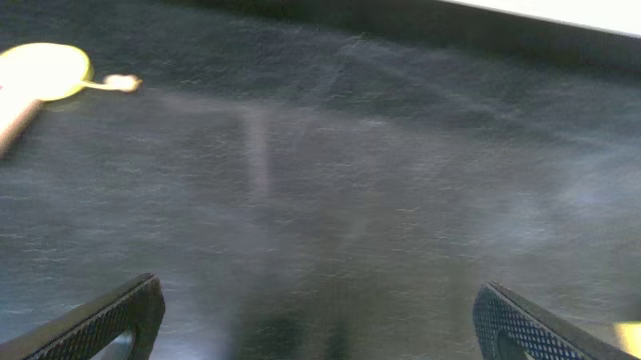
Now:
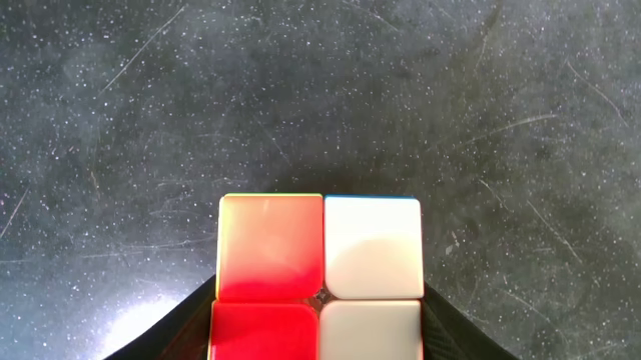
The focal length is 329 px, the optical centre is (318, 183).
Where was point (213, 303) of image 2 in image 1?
on the gripper
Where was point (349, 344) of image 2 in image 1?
out of view
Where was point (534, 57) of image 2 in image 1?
out of view
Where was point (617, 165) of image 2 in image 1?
out of view
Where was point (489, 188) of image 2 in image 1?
out of view
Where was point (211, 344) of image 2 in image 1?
on the gripper
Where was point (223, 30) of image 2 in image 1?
[592, 195]
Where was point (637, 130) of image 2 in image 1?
out of view
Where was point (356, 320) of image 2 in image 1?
out of view
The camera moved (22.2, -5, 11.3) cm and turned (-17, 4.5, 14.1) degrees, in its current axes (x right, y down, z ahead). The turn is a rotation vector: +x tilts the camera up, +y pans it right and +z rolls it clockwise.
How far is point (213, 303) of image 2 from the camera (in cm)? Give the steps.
Same point in image 1: it moves with the camera, so can't triangulate
Estimated depth ~ 8.5 cm
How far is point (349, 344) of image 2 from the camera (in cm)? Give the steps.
Same point in image 1: out of view, so can't triangulate
Estimated depth ~ 8.4 cm
